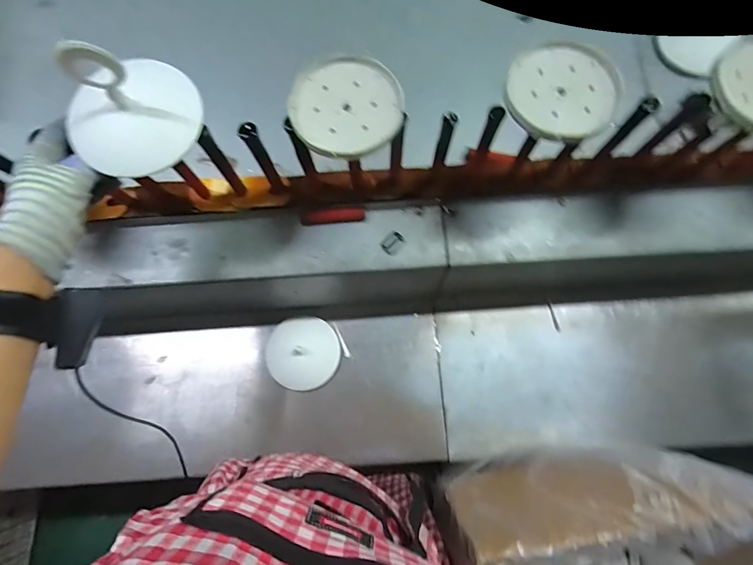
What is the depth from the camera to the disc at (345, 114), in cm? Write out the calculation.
Edges: (286, 108), (404, 108)
Real size across the view: about 11.7 cm
Size in pixels = 404 - 286 = 118 px
Focal length: about 400 px
Distance = focal length * real size / size in pixels = 400 * 11.7 / 118 = 39.7 cm
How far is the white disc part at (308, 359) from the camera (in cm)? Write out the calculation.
Edges: (264, 354), (342, 354)
Real size across the view: about 13.4 cm
Size in pixels = 342 - 264 = 78 px
Distance = focal length * real size / size in pixels = 400 * 13.4 / 78 = 68.7 cm
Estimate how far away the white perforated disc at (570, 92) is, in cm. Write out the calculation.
Edges: (504, 92), (622, 92)
Real size across the view: about 11.8 cm
Size in pixels = 622 - 504 = 118 px
Distance = focal length * real size / size in pixels = 400 * 11.8 / 118 = 40.0 cm
